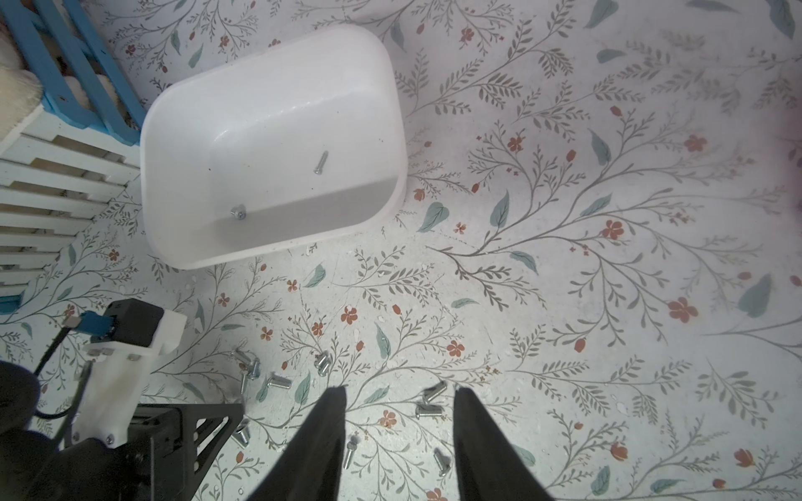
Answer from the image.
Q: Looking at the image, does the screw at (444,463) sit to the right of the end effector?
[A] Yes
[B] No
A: A
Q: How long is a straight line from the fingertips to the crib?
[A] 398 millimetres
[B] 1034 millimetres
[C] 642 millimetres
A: A
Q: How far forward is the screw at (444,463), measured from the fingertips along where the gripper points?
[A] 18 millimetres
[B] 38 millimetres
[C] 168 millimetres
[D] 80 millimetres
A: D
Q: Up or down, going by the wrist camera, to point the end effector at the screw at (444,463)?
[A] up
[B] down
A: B
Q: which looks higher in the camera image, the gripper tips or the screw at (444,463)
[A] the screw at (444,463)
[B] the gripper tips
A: B
